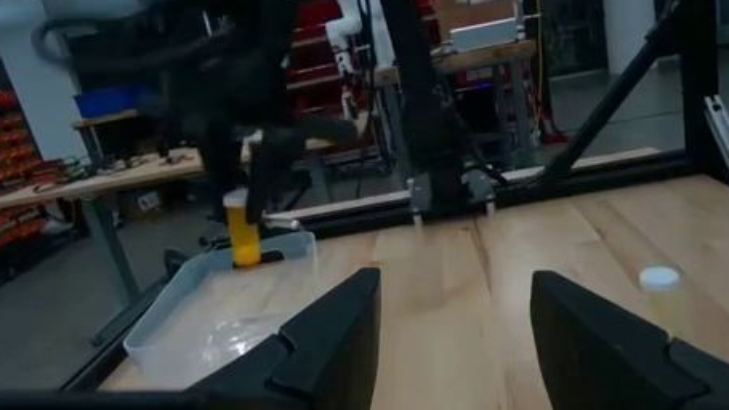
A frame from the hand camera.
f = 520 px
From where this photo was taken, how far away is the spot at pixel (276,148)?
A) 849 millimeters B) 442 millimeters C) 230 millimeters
B) 442 millimeters
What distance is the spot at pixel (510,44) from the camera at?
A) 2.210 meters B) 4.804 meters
A) 2.210 meters
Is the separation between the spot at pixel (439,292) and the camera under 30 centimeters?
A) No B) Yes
A) No
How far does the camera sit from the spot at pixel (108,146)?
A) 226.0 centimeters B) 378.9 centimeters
B) 378.9 centimeters
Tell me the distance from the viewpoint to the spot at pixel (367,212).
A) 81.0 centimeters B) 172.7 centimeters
A) 81.0 centimeters
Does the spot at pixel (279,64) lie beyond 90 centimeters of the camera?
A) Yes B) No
B) No
